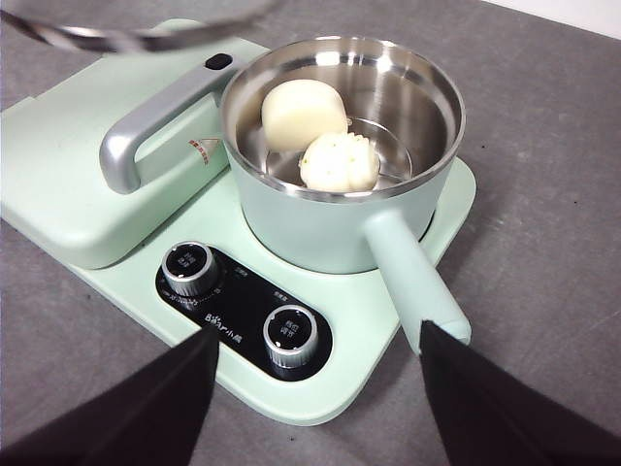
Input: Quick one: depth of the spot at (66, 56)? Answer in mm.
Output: 562
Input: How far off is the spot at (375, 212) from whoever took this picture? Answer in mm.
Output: 250
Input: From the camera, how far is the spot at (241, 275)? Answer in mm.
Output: 304
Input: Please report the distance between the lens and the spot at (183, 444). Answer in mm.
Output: 98
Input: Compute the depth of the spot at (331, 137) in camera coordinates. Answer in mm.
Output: 295
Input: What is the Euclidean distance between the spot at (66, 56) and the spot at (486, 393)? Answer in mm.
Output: 648
